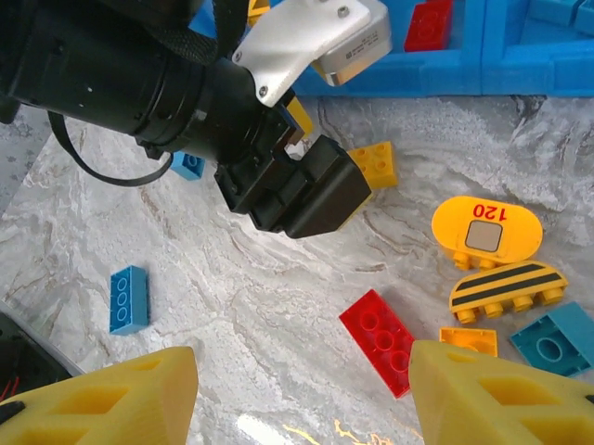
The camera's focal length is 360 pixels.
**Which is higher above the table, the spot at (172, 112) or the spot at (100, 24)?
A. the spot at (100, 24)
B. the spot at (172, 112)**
A

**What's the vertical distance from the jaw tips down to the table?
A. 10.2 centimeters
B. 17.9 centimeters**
B

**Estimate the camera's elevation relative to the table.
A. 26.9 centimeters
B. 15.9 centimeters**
A

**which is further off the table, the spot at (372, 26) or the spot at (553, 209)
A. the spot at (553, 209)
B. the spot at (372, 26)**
B

